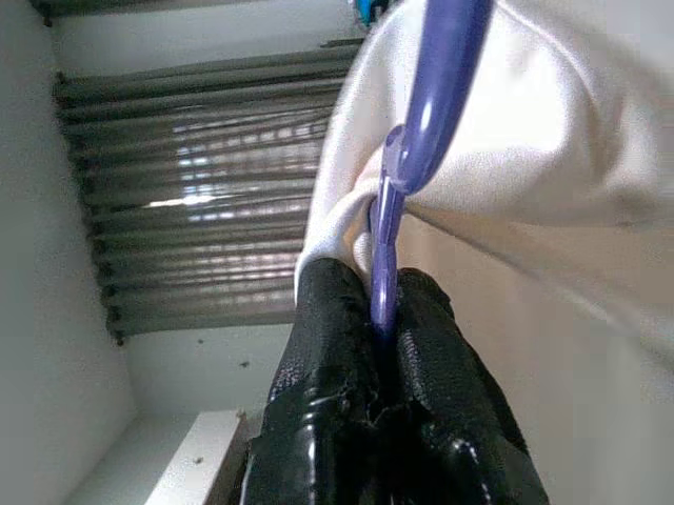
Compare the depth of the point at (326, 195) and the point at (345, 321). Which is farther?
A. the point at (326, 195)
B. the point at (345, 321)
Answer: A
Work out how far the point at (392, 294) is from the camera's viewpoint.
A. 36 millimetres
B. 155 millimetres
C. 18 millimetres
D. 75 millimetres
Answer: D
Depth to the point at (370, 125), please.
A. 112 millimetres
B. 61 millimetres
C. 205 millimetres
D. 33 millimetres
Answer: A
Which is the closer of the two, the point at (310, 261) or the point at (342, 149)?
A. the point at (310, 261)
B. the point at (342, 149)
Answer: A
